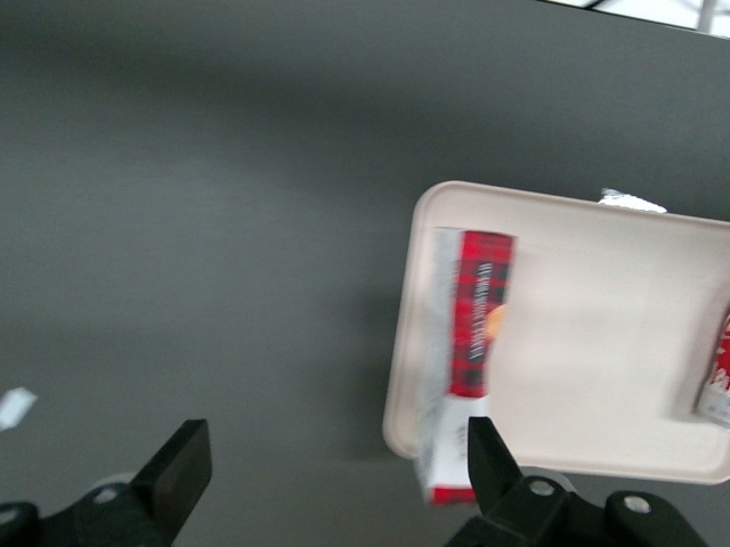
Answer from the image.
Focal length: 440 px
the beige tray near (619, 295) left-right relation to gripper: Right.
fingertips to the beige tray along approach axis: 0.28m.
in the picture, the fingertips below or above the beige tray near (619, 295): Below.
